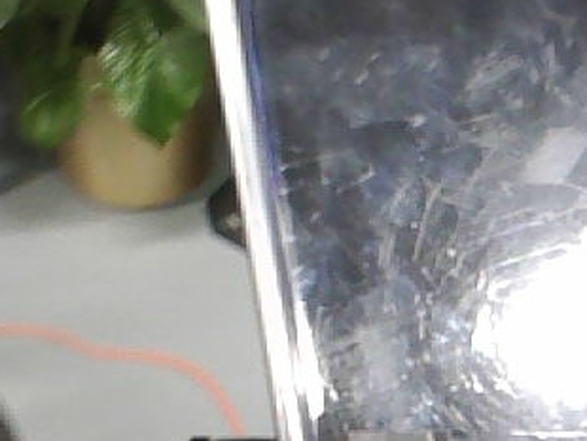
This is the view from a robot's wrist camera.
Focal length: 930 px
Find the distance between point column 38, row 371 and the camera. In inches, please. Number only. 55
Give the depth of point column 277, row 218 relative to the camera. In inches, please. Number only. 6
Measure the straight-line distance from point column 38, row 371 to point column 485, row 311. In inches, please. Number only. 52
Where along the depth axis is point column 400, row 209, counting from the camera? In inches, please. Number only. 7
Point column 370, row 228 or point column 254, row 243: which one is nearer the camera? point column 254, row 243
Say the depth of point column 485, row 311. In inches, please. Number only. 7
